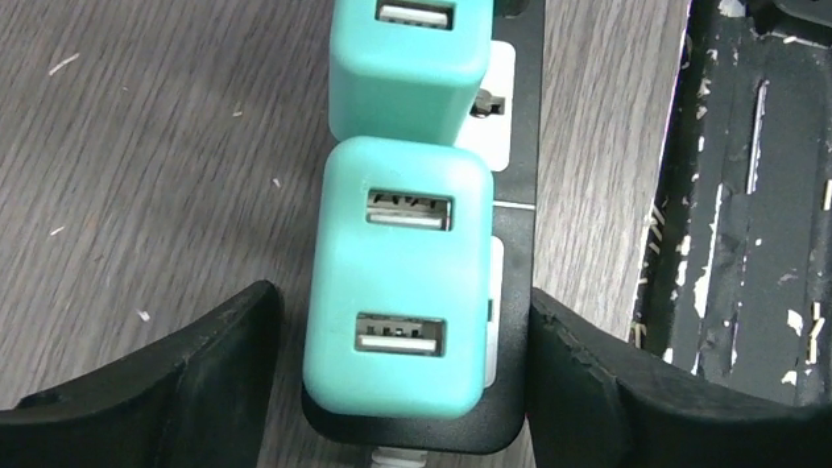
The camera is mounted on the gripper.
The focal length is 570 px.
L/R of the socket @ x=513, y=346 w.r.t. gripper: Right
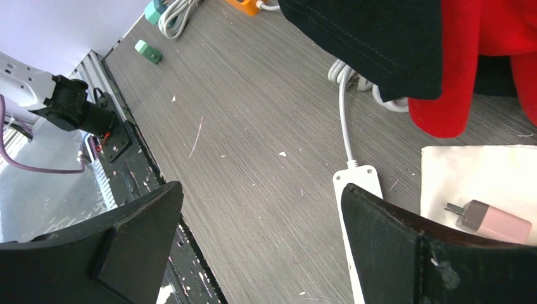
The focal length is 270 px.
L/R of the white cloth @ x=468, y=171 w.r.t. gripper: Right
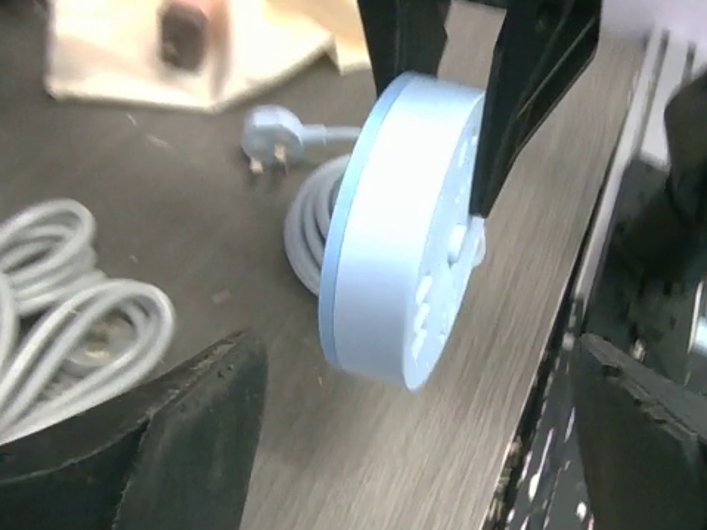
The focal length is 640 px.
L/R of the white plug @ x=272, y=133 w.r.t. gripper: Left
